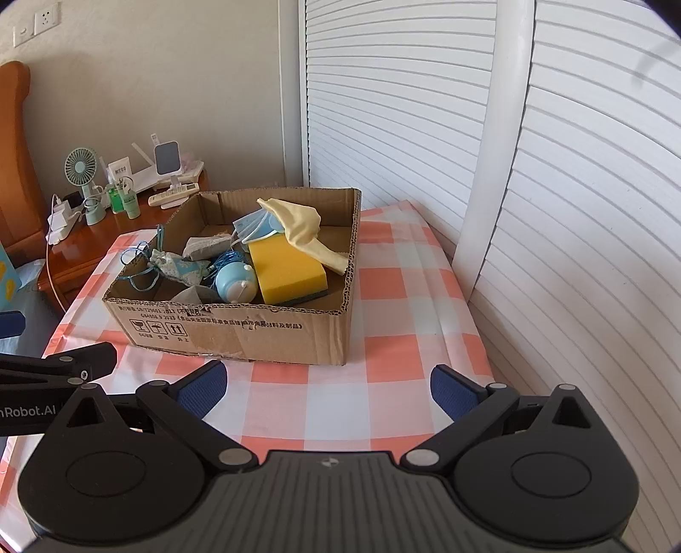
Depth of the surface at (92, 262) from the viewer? About 0.547 m
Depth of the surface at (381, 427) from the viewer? About 0.256 m
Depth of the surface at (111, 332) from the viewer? About 0.336 m
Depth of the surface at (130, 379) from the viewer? About 0.290 m
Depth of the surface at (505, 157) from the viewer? About 0.289 m
